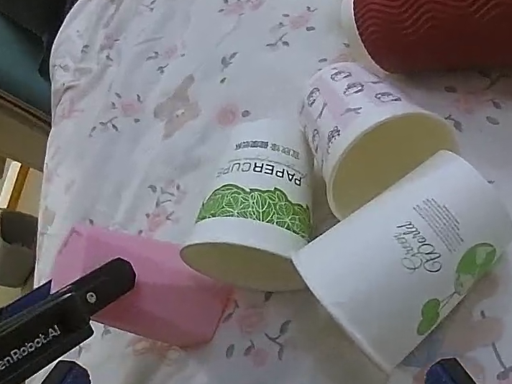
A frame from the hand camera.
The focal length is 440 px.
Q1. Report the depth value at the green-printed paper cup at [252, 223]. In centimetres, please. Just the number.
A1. 21.3

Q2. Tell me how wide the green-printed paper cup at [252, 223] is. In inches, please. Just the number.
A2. 2.2

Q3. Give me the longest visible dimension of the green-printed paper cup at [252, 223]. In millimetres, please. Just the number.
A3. 96

